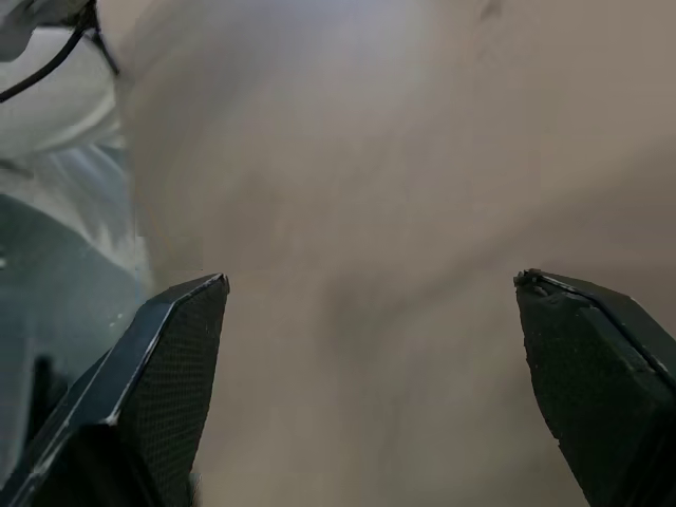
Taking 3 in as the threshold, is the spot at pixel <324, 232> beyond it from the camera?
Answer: yes
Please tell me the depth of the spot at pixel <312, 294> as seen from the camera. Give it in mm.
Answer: 140 mm
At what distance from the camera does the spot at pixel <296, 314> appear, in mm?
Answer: 139 mm
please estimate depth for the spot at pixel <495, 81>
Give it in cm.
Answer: 13.5 cm
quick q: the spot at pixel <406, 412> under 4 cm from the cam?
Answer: no
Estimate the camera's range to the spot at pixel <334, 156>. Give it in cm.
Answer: 15.8 cm
